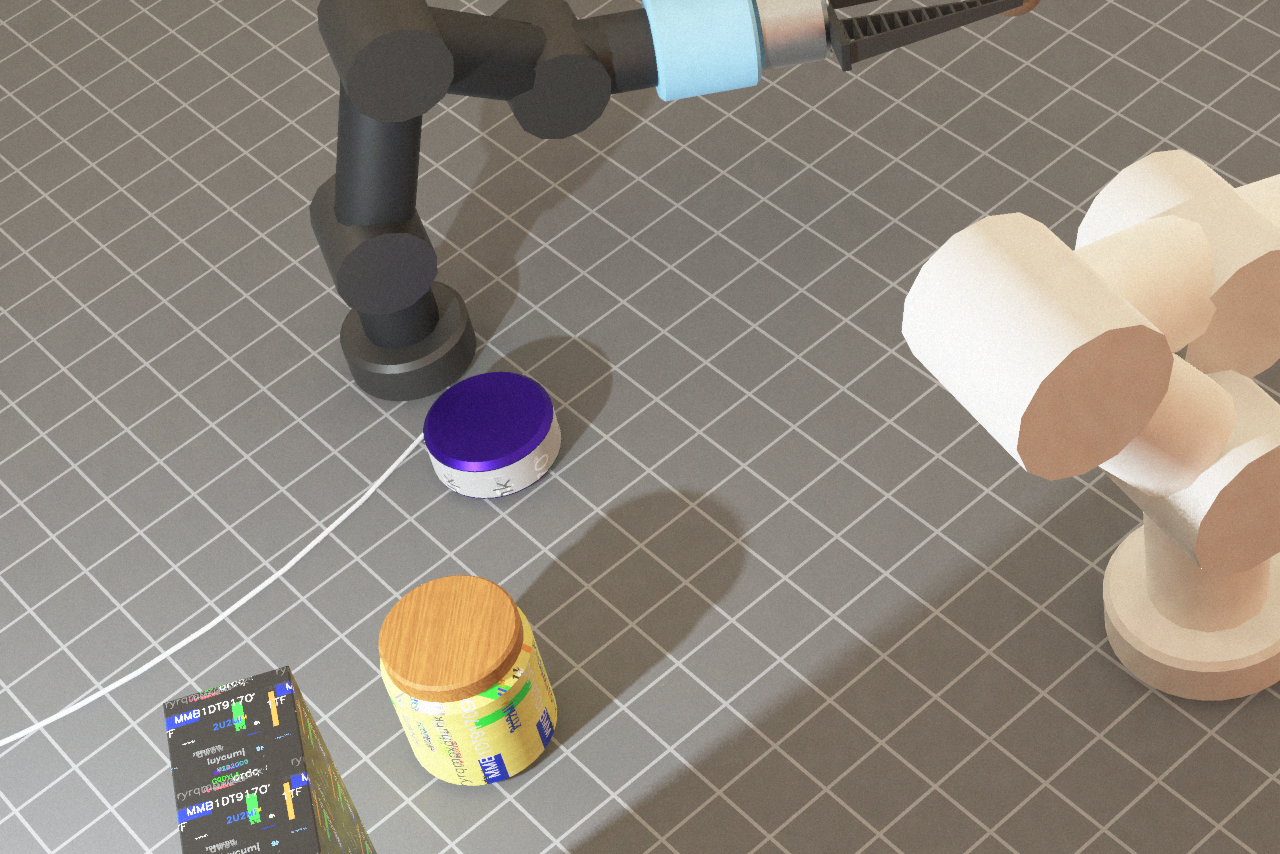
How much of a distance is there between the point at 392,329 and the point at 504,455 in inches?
5.15

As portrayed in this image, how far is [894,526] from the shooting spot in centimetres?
152.5

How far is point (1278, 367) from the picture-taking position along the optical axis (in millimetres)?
1555

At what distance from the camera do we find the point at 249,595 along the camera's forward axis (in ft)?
5.171

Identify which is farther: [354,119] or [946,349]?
[354,119]

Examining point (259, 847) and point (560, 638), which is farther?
point (560, 638)

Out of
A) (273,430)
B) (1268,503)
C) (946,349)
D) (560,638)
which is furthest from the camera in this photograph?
(273,430)

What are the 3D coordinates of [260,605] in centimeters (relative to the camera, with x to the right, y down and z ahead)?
(-23.8, 11.2, 157.3)

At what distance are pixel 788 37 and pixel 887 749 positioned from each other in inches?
18.90

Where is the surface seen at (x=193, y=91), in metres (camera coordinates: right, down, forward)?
(-0.344, -0.259, 1.934)

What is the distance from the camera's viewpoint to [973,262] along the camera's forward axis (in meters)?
1.184

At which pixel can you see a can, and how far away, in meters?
(492, 435), 1.587 meters

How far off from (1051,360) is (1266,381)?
45.7 cm

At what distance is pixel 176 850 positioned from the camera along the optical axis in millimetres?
1459

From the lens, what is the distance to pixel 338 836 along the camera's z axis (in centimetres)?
115.0

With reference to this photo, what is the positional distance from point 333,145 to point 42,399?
11.59 inches

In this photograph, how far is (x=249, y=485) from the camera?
1.644 meters

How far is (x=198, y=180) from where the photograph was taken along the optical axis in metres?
1.862
